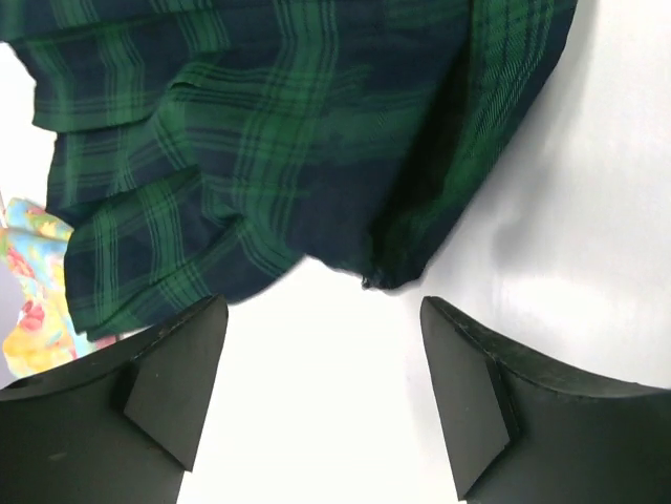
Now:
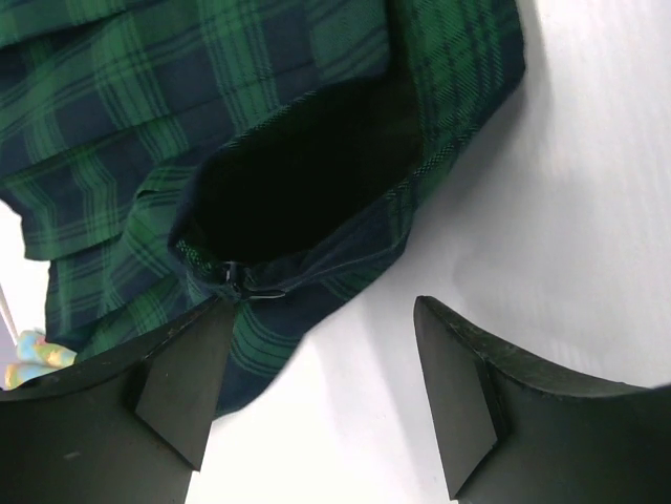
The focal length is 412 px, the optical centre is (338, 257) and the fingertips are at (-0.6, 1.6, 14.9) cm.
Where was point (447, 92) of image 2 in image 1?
[496, 54]
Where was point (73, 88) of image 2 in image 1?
out of view
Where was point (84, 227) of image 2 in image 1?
[104, 105]
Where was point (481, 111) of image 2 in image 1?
[521, 79]
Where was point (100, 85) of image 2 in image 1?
out of view
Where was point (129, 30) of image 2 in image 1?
out of view
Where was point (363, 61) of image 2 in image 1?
[437, 13]
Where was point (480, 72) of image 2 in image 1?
[529, 42]
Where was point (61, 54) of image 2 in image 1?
out of view
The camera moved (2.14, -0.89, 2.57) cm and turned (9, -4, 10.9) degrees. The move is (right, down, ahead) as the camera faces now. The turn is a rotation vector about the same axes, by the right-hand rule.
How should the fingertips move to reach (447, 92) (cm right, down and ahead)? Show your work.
In image 1: (496, 54)
Lens distortion: small
Corrected for the turn = (496, 54) rotated by (-9, 4, -10.9) degrees = (484, 98)
Disparity in x = 484 - 447 = 37 px
Pixels from centre = 484 - 338 = 146 px
Depth = (focal length × move right - pixels from centre × move ahead) / disparity = (412 × 2.14 - 146 × 2.57) / 37 = (881.68 - 375.22) / 37 = 506.46 / 37 = 13.7 cm
Right of the camera = (x - centre x) × depth / focal length = (447 - 338) × 13.7 / 412 = 3.6 cm
Down from the camera = (y - centre y) × depth / focal length = (92 - 257) × 13.7 / 412 = -5.5 cm
Offset = (right, down, depth) - fingertips = (3.6, -5.5, 13.7) - (-0.6, 1.6, 14.9) = (4.2, -7.1, -1.2) cm
Is that point where the fingertips would close? no
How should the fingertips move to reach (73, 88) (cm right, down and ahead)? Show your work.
In image 1: out of view, so can't triangulate
Depth ≈ 25.2 cm
Right of the camera ≈ -16.4 cm
Down from the camera ≈ -10.5 cm
Offset = (right, down, depth) - fingertips = (-16.4, -10.5, 25.2) - (-0.6, 1.6, 14.9) = (-15.8, -12.1, 10.3) cm
Is that point where the fingertips would close? no
